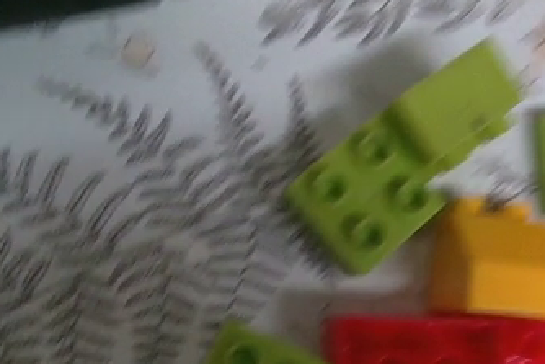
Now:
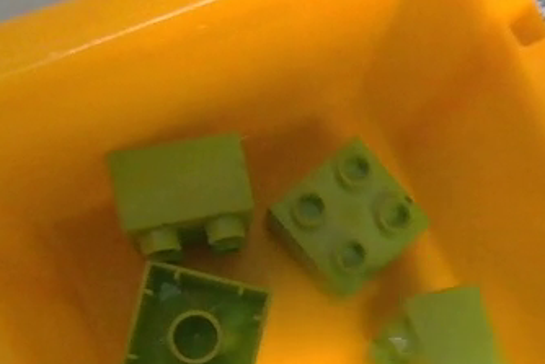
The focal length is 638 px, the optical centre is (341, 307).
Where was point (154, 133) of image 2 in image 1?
out of view
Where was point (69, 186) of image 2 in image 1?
out of view
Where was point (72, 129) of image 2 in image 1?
out of view
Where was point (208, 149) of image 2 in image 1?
out of view
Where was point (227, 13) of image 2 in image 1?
out of view
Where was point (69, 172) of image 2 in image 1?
out of view
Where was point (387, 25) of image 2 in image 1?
out of view
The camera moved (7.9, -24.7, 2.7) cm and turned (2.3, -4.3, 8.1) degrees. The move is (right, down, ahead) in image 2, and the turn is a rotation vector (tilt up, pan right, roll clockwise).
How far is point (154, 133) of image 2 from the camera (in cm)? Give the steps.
Same point in image 1: out of view, so can't triangulate
Depth ~ 14.5 cm
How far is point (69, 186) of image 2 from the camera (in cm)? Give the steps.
Same point in image 1: out of view, so can't triangulate
Depth ~ 14.8 cm
